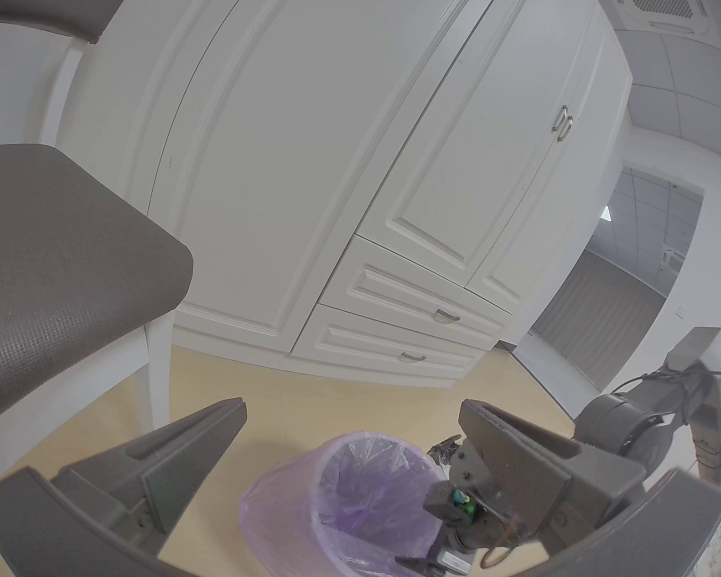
<question>Need depth of point (520, 298) from the camera. Answer in centimetres. Just the number.</question>
<answer>81.1</answer>
<question>Could you tell me how far apart point (168, 317) and point (242, 284) really are? Answer in centimetres. Just the number.</question>
<answer>34.2</answer>
<question>camera distance: point (241, 316) less than point (219, 428)?</question>
<answer>No.</answer>
<question>Is point (242, 87) out past 50 cm from the camera?</question>
<answer>No.</answer>
<question>From the camera, how far is point (269, 169)? Answer in centimetres. Just the number.</question>
<answer>37.7</answer>
<question>What's the camera depth reading for point (168, 317)? Answer in centimetres. Just the number.</question>
<answer>14.9</answer>
<question>distance camera point (242, 284)
Answer in centimetres. Just the number.</question>
<answer>47.3</answer>
<question>For the log: distance between point (520, 298) and point (269, 169)? Answer in centimetres. Just the number.</question>
<answer>92.5</answer>
